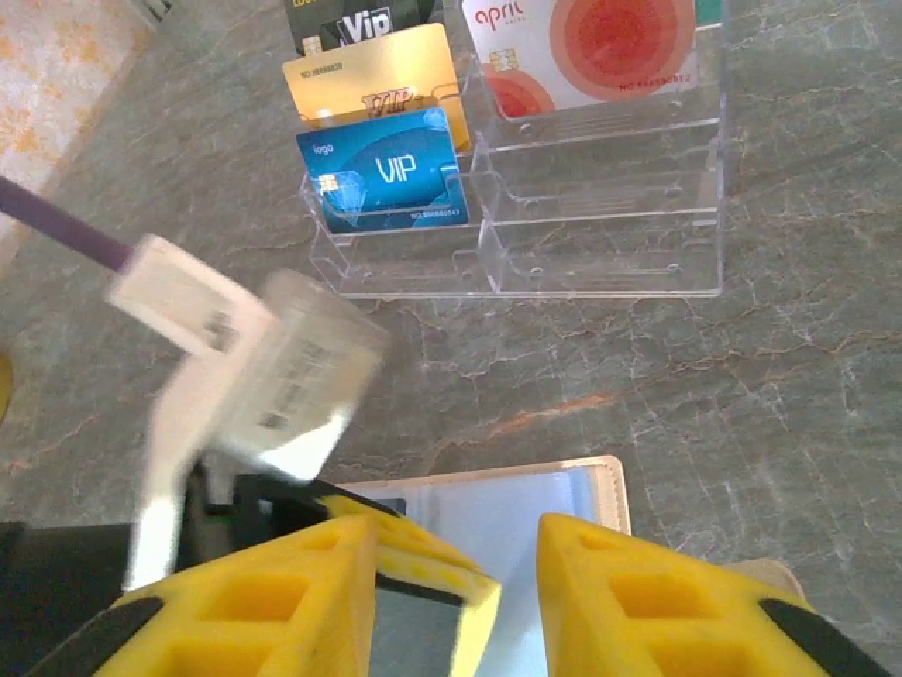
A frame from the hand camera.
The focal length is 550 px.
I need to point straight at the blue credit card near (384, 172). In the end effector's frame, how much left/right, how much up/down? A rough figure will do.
left 36 mm, then up 26 mm
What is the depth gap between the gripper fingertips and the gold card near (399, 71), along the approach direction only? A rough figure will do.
202 mm
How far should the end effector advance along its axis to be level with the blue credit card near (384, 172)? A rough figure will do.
205 mm
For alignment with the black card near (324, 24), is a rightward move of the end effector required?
no
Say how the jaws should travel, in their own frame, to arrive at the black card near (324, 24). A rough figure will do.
left 64 mm, then up 91 mm, then forward 233 mm
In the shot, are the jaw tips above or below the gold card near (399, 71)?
below
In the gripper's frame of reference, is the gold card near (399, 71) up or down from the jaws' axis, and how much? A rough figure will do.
up 71 mm
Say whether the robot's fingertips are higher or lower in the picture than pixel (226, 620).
higher
